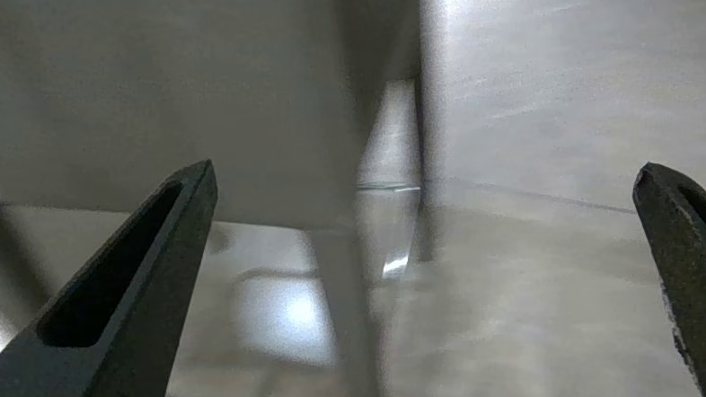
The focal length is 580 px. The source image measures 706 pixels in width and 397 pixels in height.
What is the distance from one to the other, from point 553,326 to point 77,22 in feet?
2.644

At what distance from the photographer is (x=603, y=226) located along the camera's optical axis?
3.374ft

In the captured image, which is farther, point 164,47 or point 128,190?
point 128,190

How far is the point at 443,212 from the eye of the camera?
1.093m

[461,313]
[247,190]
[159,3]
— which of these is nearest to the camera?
[159,3]

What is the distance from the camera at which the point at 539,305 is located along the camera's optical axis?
0.927 meters

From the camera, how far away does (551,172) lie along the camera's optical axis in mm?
1139

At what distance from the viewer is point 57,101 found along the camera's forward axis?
0.345 metres

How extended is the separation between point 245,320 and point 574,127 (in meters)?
0.790

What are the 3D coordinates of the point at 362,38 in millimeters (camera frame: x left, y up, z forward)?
(-9, 134, 485)

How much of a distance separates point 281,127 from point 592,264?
2.637ft

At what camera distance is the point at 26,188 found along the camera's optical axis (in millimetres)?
414

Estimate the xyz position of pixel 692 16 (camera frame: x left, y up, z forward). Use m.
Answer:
(-0.902, 0.483, 1.480)

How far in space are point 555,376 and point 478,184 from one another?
1.369 feet

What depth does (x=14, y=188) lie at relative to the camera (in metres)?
0.417

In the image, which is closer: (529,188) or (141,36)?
(141,36)

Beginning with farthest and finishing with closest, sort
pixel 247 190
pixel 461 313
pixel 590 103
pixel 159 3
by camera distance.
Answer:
pixel 590 103 → pixel 461 313 → pixel 247 190 → pixel 159 3

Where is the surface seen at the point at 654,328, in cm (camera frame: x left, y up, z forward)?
(-47.1, -20.2, 87.7)

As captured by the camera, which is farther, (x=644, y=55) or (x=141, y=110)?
(x=644, y=55)

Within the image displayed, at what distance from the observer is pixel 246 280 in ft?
3.363

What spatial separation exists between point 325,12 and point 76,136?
18.2 cm

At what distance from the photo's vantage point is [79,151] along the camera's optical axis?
37.5 cm

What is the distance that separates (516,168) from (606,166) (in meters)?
0.178
